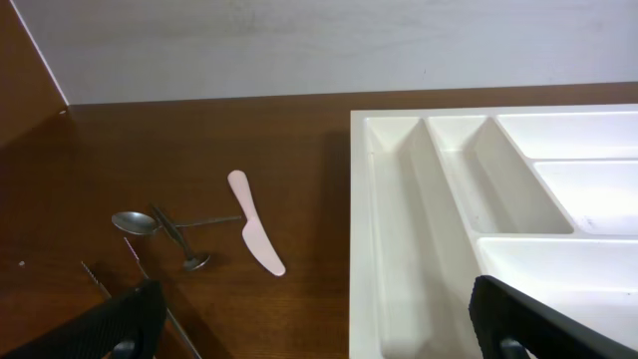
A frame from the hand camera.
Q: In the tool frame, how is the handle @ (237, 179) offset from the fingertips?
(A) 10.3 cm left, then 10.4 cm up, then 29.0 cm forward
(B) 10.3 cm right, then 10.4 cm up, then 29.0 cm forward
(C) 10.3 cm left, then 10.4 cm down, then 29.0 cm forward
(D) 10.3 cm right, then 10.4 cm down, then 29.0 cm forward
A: C
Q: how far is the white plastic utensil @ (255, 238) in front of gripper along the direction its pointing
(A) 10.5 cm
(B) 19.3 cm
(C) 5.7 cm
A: B
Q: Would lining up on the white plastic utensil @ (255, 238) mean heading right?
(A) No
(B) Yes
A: A
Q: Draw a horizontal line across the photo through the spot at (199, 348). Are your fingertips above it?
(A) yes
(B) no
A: A
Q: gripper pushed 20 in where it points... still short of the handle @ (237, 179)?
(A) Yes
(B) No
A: B
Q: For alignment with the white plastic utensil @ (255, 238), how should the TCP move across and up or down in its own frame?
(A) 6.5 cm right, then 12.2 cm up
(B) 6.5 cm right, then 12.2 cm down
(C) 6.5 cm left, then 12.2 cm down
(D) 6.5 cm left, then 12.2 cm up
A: C
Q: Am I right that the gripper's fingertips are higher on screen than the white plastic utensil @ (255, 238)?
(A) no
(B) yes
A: A
